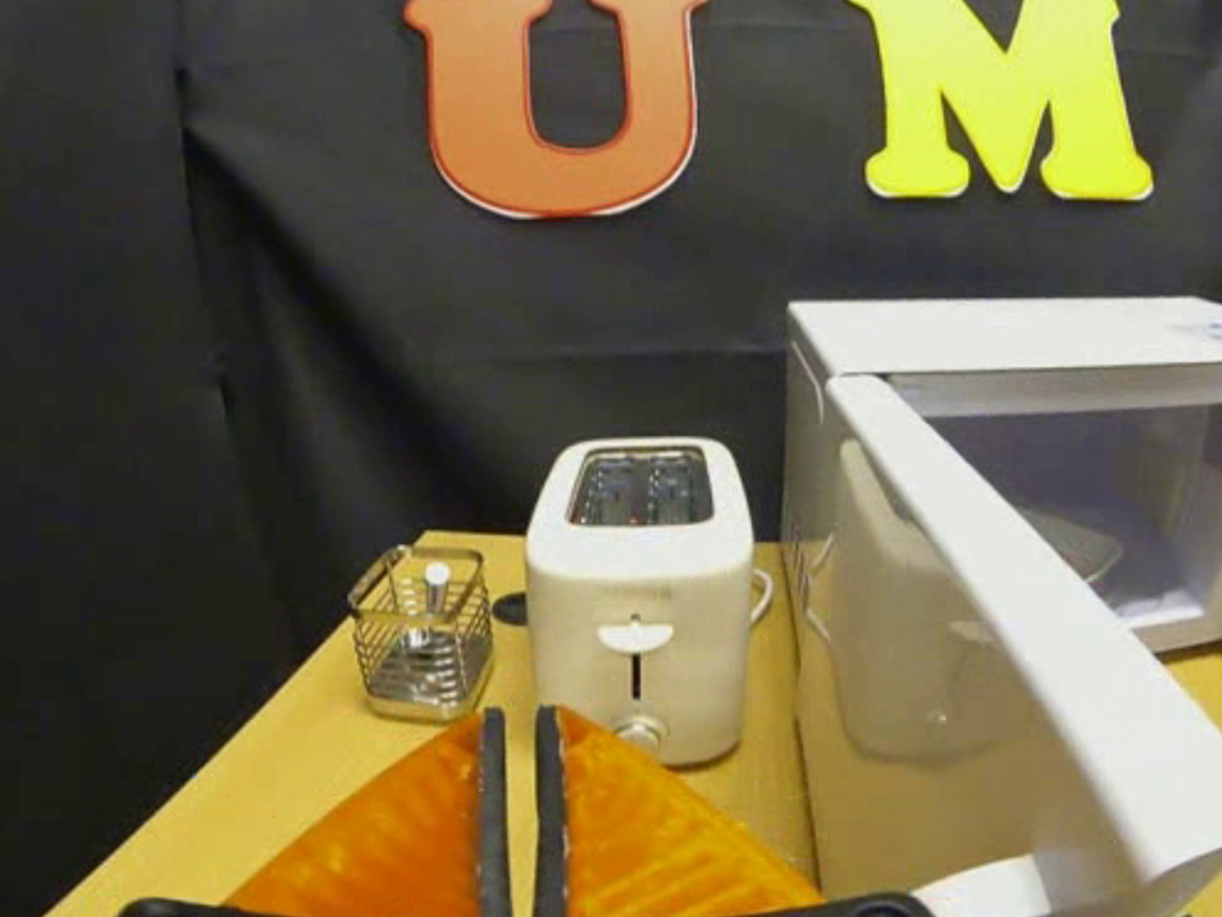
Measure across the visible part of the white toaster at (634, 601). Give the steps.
Physical size ~ 10.8 cm
Opposite edges: (528, 601), (752, 601)
Size in the image = 752 - 528 = 224 px
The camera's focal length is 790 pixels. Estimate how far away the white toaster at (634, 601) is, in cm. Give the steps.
Depth = focal length * physical size / size in the image = 790 * 10.8 / 224 = 38.1 cm
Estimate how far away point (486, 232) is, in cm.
73.3
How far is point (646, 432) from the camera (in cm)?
74.7
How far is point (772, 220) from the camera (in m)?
0.713
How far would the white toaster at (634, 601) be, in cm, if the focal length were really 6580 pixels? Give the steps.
Depth = focal length * physical size / size in the image = 6580 * 10.8 / 224 = 317.2 cm
